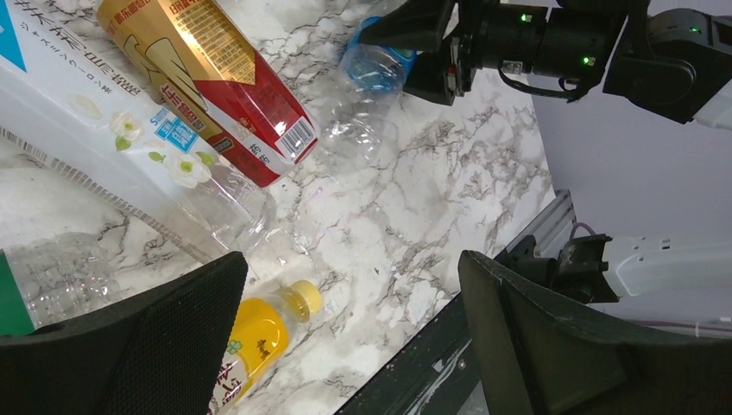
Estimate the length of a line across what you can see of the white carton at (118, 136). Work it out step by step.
True size ≈ 5.9 cm
Edge pixels: (82, 184), (149, 96)
Apparent size = √((149 − 82)² + (184 − 96)²) = 111 px
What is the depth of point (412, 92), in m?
0.399
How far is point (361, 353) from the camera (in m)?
0.368
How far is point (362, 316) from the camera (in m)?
0.375
